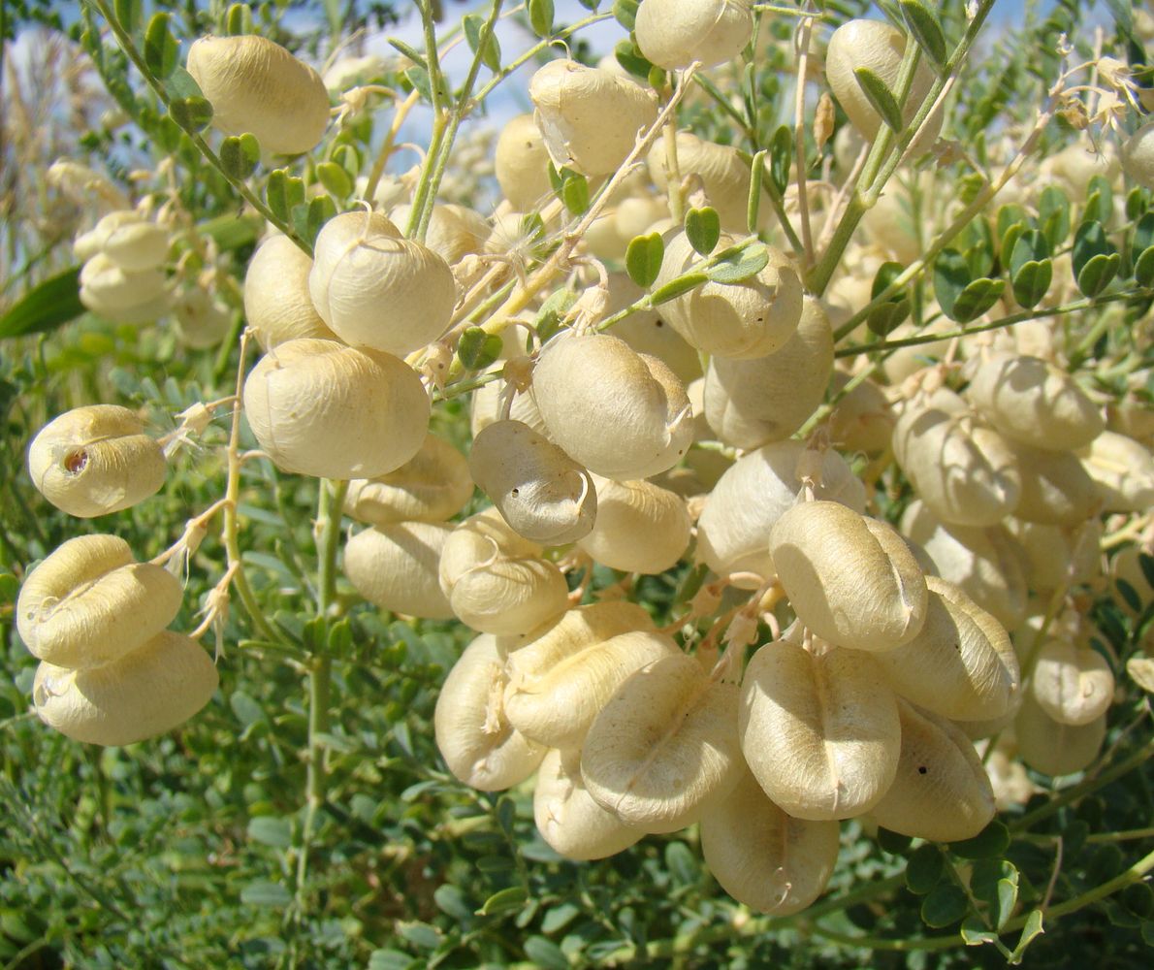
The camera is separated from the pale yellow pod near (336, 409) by 203 millimetres.
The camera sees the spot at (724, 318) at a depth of 217 millimetres.
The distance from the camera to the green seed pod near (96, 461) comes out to 222 millimetres.
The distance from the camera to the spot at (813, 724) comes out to 209 millimetres.
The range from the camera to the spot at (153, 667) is 235 millimetres.
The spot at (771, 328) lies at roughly 216 millimetres from the camera.
